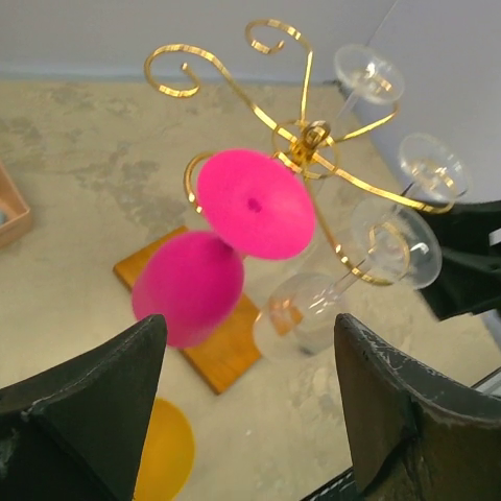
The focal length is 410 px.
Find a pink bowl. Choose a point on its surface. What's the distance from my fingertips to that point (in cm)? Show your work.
Where the fingertips would meet: pixel (249, 322), depth ≈ 14.8 cm
Pink bowl: pixel (191, 282), depth ≈ 27.1 cm
Ahead = object depth - fingertip depth = 27.1 - 14.8 = 12.3 cm
Right of the fingertips ≈ -4.6 cm
Down from the fingertips ≈ -0.6 cm
Distance = √(ahead² + right² + down²) = √(12.3² + (-4.6)² + (-0.6)²) = 13.1 cm
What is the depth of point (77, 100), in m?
0.642
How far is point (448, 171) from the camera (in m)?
0.332
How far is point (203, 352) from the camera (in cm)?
51.0
